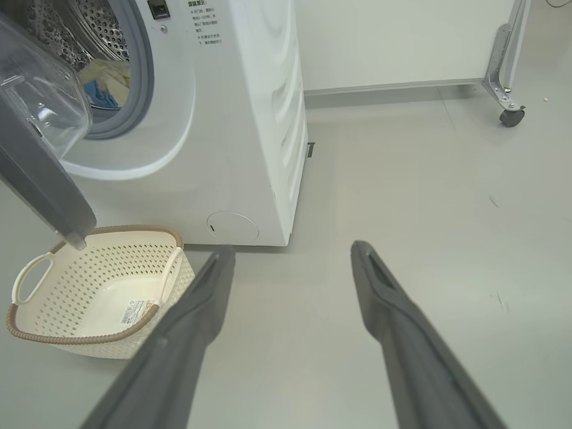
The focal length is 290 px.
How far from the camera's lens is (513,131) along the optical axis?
0.831m

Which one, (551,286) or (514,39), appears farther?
(514,39)

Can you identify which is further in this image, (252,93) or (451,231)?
(451,231)

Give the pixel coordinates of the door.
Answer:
(3, 137)

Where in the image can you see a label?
(134, 310)

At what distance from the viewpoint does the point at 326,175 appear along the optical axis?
2.703 feet

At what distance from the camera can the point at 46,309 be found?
0.555m

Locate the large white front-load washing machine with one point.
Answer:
(246, 149)

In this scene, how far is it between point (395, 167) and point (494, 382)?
0.532 meters

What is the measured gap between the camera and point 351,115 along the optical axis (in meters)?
1.026

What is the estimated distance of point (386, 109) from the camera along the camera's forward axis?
3.344 feet

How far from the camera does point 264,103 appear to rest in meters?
0.450

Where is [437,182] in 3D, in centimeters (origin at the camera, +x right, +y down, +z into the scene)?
(38.4, -8.0, 73.9)

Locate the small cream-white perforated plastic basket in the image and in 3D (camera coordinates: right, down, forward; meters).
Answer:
[80, 342], at (-0.303, 0.189, 0.436)

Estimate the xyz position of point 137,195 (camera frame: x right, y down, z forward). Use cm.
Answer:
(-29.2, -3.8, 58.7)

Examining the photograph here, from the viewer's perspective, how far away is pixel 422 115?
958 millimetres

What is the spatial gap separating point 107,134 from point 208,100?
225mm

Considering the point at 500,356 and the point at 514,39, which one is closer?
the point at 500,356

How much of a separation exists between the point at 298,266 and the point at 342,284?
0.337 feet

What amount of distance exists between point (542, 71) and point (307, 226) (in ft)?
3.672

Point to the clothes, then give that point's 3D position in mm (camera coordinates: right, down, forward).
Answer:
[103, 74], at (-354, -273, 574)

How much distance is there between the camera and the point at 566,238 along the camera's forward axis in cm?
57.2
